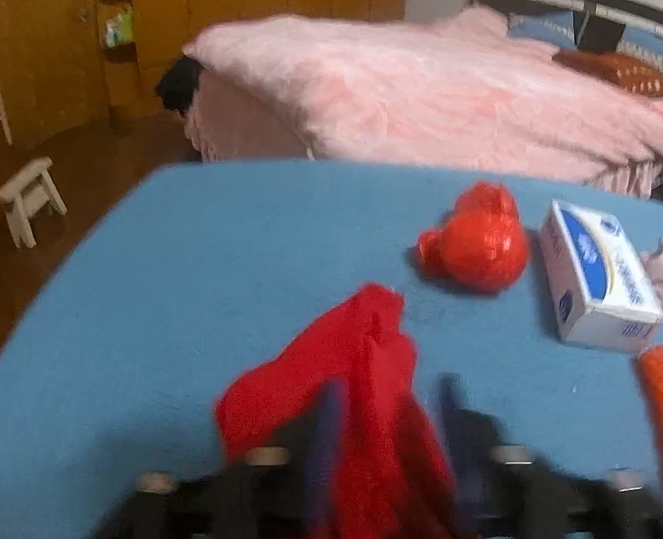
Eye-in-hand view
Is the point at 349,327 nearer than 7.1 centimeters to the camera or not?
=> No.
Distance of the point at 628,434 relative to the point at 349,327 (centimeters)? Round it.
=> Approximately 15 centimeters.
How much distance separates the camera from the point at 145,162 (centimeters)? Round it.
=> Approximately 170 centimeters.
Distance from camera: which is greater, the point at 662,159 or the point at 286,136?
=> The point at 662,159.
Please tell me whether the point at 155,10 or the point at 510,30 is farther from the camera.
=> The point at 155,10.
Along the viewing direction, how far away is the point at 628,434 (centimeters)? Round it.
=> Approximately 12 centimeters.
